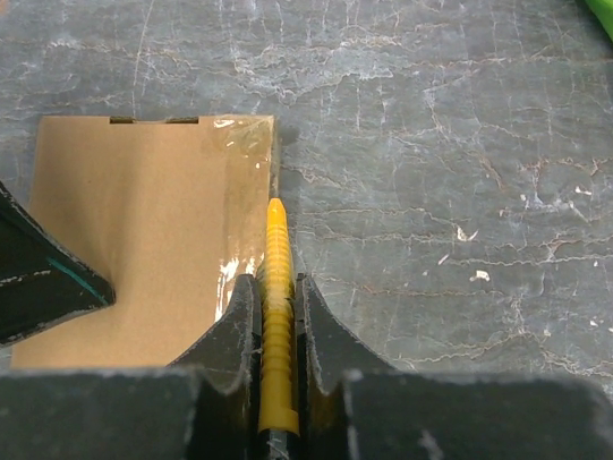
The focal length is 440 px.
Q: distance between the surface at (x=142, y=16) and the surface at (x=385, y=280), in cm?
22.5 cm

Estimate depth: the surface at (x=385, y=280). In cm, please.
25.2 cm

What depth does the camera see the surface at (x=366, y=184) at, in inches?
10.3 in

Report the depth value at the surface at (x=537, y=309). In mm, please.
249 mm

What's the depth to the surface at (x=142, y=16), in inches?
11.0 in

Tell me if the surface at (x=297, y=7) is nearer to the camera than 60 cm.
yes

